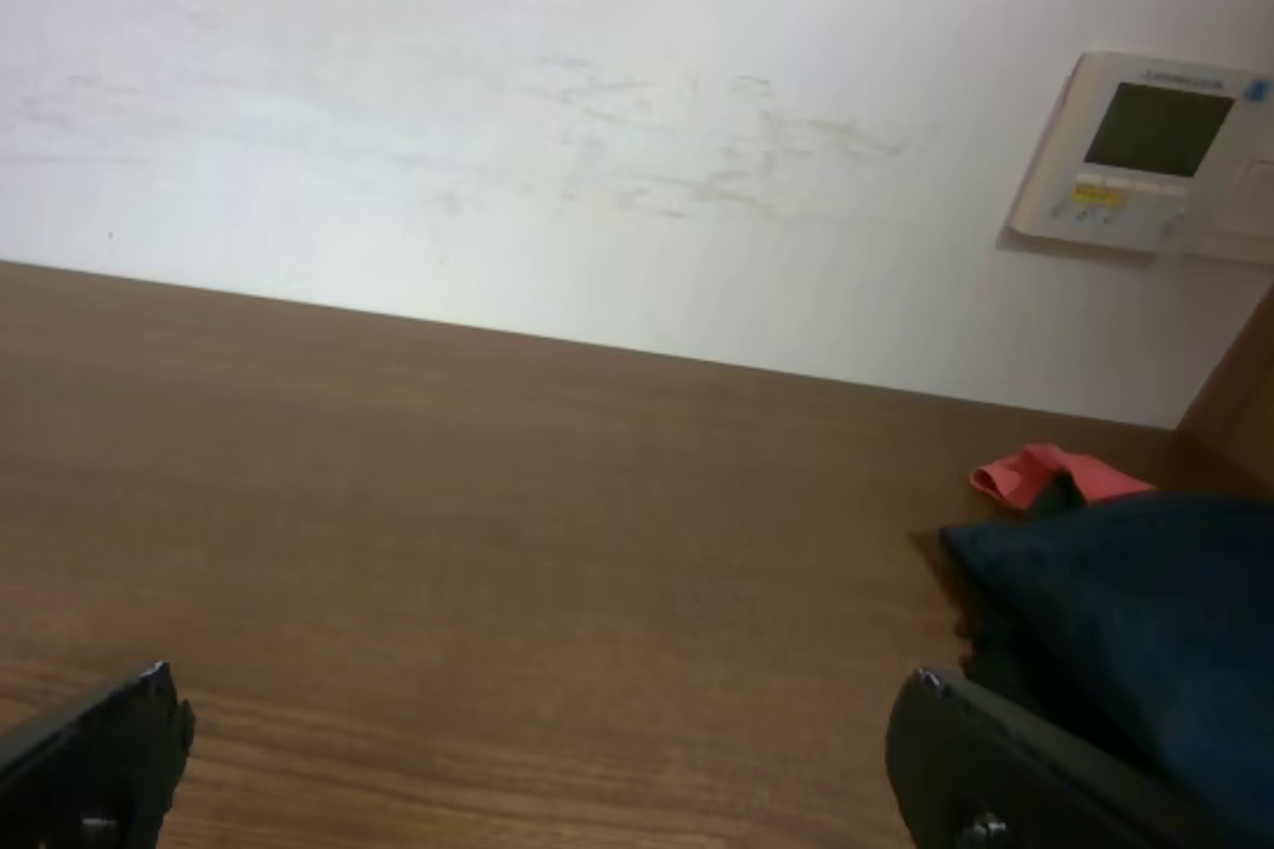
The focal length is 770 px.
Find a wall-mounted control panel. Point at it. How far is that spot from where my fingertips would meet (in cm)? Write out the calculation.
Where the fingertips would meet: at (534, 703), depth ~ 9.5 cm
Wall-mounted control panel: at (1154, 154), depth ~ 52.9 cm
Forward = object depth - fingertip depth = 52.9 - 9.5 = 43.4 cm
Right of the fingertips ~ 43.3 cm
Down from the fingertips ~ -22.2 cm
Total distance = sqrt(forward**2 + right**2 + down**2) = sqrt(43.4**2 + 43.3**2 + (-22.2)**2) = 65.2 cm
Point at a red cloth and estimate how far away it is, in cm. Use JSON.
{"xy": [1088, 475], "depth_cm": 45.3}
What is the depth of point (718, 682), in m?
0.328
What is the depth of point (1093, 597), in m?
0.341
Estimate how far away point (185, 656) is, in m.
0.301
